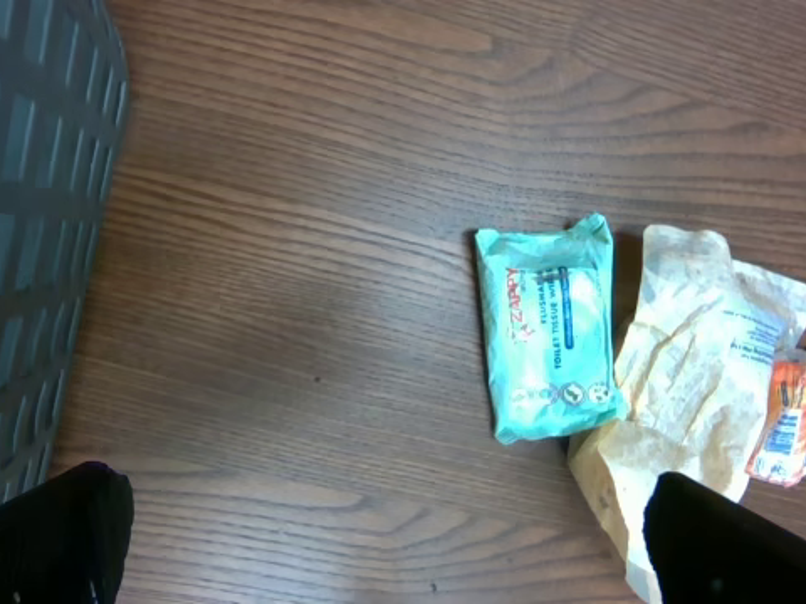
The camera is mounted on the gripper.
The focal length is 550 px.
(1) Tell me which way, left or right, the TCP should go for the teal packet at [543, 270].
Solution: right
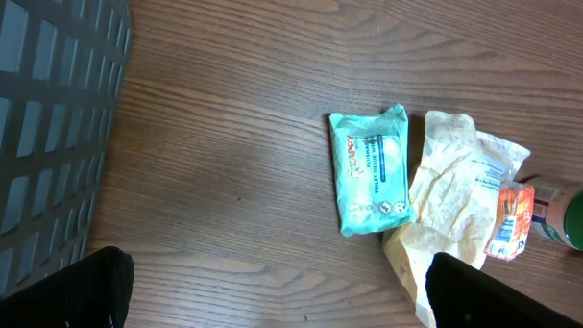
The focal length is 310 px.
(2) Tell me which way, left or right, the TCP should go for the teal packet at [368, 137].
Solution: right
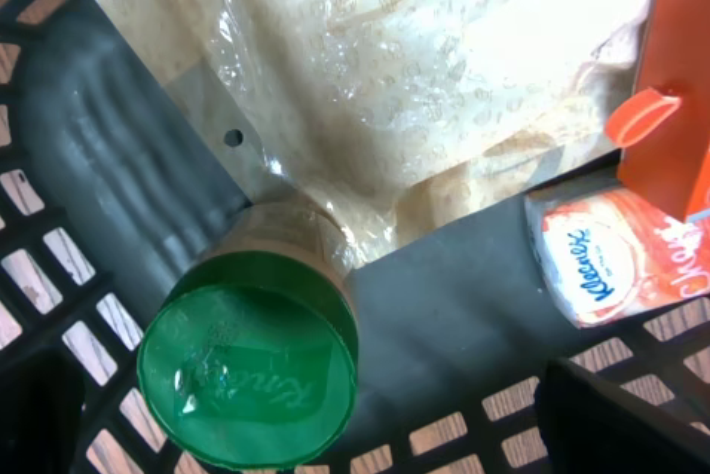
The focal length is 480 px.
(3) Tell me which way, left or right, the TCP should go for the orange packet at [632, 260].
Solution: right
